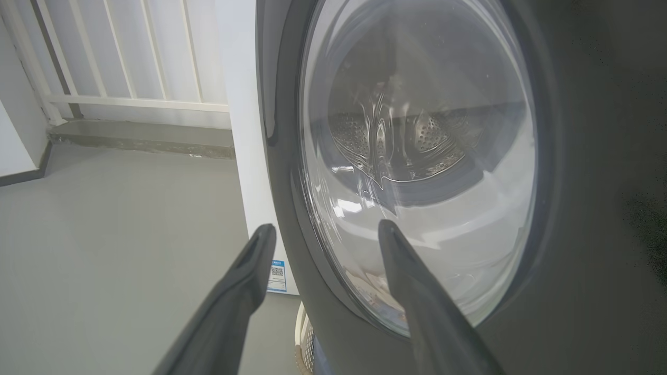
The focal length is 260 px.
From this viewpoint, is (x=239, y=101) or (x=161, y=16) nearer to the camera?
(x=239, y=101)

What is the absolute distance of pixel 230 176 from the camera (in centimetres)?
106.1

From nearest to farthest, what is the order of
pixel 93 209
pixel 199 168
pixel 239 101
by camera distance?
pixel 239 101 → pixel 93 209 → pixel 199 168

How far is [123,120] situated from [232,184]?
2.127 feet

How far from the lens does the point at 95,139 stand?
42.01 inches

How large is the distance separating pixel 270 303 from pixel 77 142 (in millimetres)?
1198

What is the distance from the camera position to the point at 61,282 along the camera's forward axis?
607mm

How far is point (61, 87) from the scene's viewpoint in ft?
3.260

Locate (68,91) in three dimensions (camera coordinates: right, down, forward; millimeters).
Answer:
(-1095, -395, 1004)

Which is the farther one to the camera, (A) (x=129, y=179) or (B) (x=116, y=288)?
(A) (x=129, y=179)

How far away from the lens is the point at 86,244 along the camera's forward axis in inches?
27.86

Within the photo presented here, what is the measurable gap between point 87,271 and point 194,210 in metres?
0.312

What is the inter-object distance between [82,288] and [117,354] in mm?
222

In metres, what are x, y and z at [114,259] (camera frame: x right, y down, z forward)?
(-0.586, 0.192, 0.680)

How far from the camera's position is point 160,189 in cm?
94.1

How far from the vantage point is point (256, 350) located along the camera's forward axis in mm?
530

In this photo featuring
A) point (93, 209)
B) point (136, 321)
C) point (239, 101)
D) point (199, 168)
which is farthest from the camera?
point (199, 168)

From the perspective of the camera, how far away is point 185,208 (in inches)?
34.24

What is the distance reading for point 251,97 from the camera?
0.382m

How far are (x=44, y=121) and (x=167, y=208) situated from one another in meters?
0.804

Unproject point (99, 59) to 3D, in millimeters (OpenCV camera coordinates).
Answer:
(-891, -485, 932)

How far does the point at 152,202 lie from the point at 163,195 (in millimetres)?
49

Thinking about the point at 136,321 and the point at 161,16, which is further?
the point at 161,16
